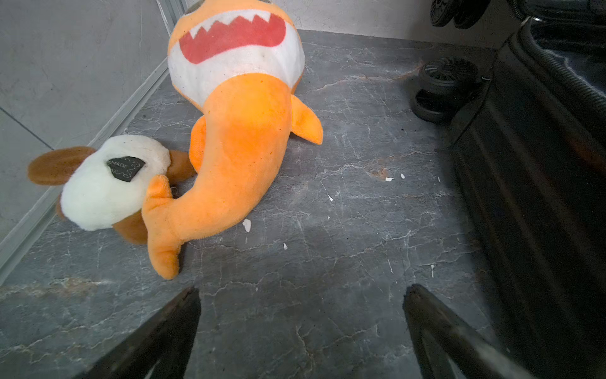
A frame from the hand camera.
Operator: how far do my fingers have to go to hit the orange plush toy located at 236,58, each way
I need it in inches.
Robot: 1.8 inches to the left / 3.7 inches up / 4.1 inches forward.
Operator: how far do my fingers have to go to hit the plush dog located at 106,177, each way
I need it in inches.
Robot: 5.2 inches to the left / 1.1 inches up / 2.6 inches forward.
